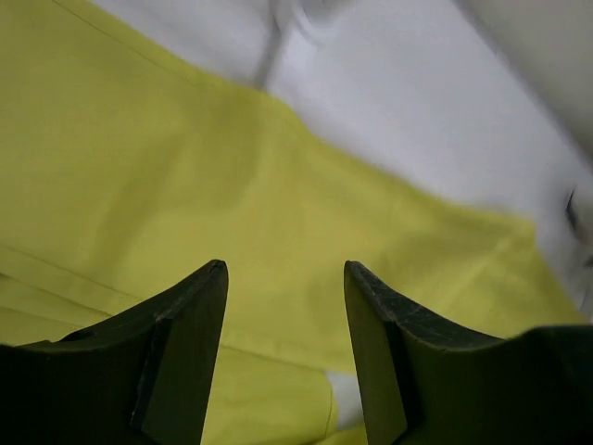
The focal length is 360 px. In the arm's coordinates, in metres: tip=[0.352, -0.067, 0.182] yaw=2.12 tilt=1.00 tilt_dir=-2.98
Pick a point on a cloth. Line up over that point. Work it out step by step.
Cloth: pixel (146, 167)
Where the gripper would land: (192, 249)
Gap right in the image ≈ -0.031 m
Gap up in the image ≈ 0.062 m
Image right, in the arm's axes = (cos(yaw), sin(yaw)) = (cos(2.12), sin(2.12)) = (-0.522, 0.853)
Image up, in the arm's axes = (-sin(yaw), cos(yaw)) = (-0.853, -0.522)
Move = gap right × image right + gap up × image up = -0.031 × (-0.522, 0.853) + 0.062 × (-0.853, -0.522) = (-0.037, -0.059) m
Goal = tip + move = (0.352, -0.067) + (-0.037, -0.059) = (0.315, -0.126) m
Length of the move = √((-0.037)² + (-0.059)²) = 0.070 m
Already lined up (within 0.02 m)? 0.070 ≥ 0.02, so no
